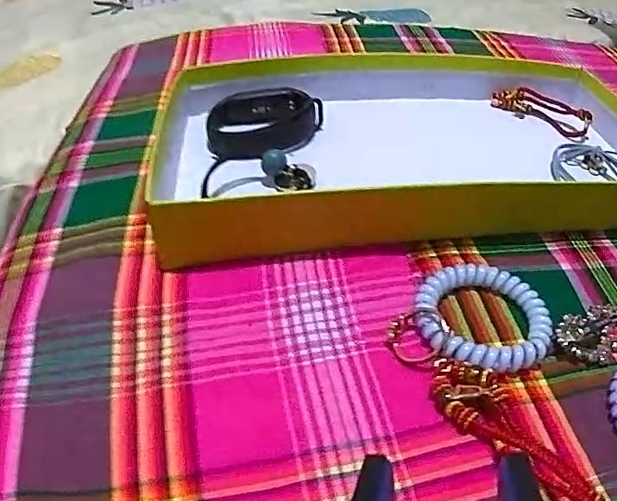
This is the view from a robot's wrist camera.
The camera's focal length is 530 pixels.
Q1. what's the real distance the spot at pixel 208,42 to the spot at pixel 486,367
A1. approx. 37.2 cm

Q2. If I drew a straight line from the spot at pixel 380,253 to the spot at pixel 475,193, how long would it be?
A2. approx. 4.9 cm

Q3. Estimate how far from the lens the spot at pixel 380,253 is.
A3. approx. 22.9 cm

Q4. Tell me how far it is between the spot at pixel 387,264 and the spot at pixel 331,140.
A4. approx. 10.5 cm

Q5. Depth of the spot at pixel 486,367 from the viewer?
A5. approx. 17.7 cm

